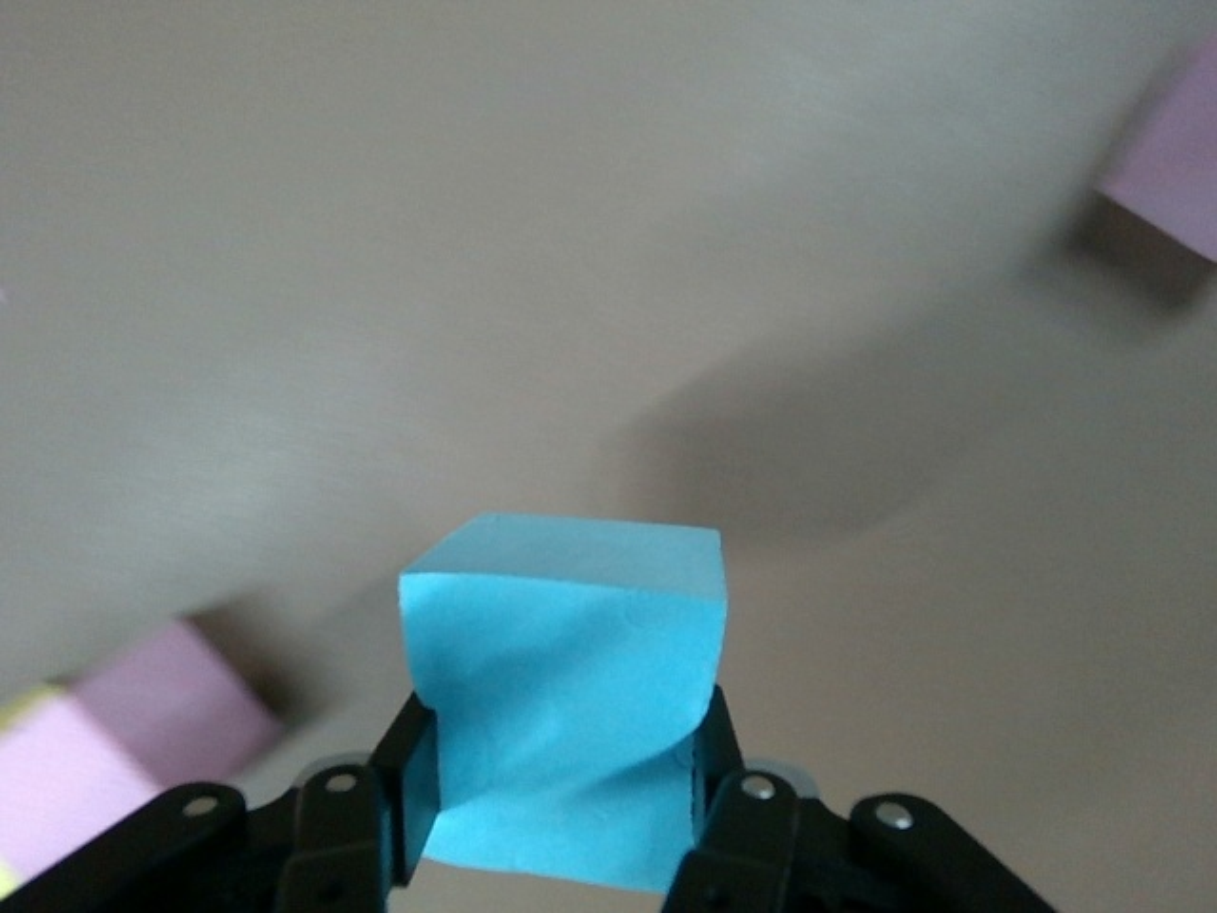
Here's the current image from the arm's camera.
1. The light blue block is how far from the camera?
0.134 metres
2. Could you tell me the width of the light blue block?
0.054 metres
